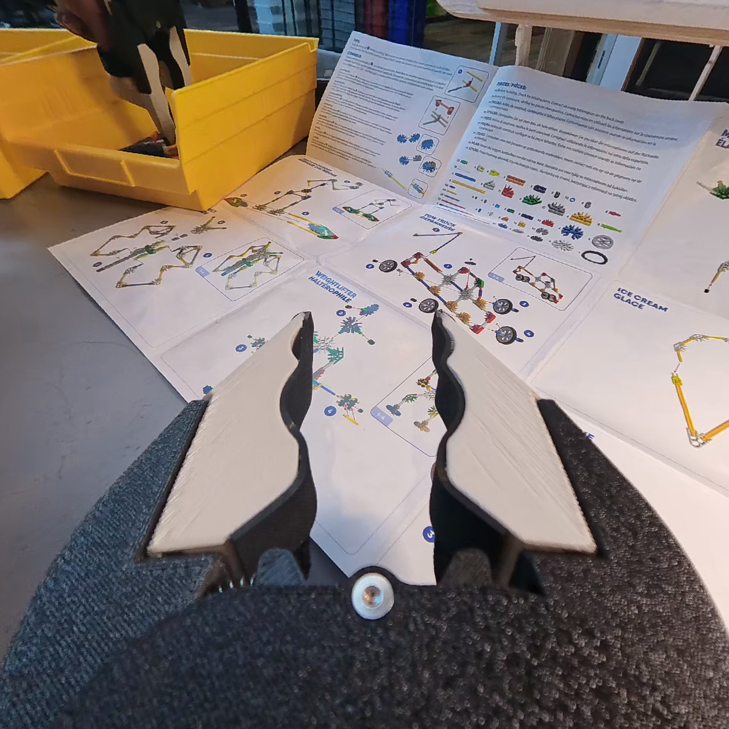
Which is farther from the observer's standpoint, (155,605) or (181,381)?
(181,381)

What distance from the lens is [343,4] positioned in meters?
4.120

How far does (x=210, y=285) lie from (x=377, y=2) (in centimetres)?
524.0

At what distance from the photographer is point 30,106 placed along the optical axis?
379 millimetres

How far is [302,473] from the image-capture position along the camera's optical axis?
74 millimetres

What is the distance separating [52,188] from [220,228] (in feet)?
0.720

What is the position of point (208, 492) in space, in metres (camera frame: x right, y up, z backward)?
(-0.029, -0.024, -0.072)

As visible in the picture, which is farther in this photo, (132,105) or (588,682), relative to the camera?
(132,105)

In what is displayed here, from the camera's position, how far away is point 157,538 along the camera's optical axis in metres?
0.065

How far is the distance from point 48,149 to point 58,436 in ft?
1.026

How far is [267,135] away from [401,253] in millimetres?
246

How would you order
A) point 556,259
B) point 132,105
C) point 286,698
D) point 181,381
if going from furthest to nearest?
point 132,105 > point 556,259 > point 181,381 > point 286,698

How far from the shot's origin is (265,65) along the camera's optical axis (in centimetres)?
38.5

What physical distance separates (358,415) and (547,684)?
0.170 m

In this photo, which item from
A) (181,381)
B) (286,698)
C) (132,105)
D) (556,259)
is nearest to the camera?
(286,698)

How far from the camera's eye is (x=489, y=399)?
0.302 feet

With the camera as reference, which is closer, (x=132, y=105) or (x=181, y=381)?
(x=181, y=381)

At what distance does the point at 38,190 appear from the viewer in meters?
0.408

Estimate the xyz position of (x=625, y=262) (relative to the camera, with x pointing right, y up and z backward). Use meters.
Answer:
(0.208, 0.082, -0.288)

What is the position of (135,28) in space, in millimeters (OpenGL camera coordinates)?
(-223, 329, -365)

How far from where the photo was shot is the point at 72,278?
11.93 inches

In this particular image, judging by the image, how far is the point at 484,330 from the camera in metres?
0.256

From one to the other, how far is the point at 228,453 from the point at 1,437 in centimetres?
21.1
